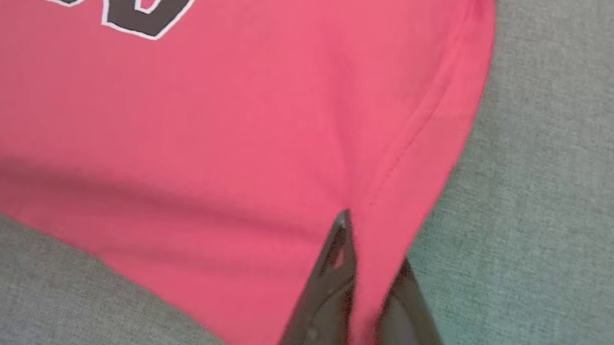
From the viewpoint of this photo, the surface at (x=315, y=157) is 15 cm away.
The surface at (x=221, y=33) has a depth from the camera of 19 cm.
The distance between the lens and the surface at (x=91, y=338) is 18 cm.
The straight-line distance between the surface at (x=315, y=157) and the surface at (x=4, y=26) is 18 cm.
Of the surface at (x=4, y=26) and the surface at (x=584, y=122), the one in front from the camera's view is the surface at (x=584, y=122).
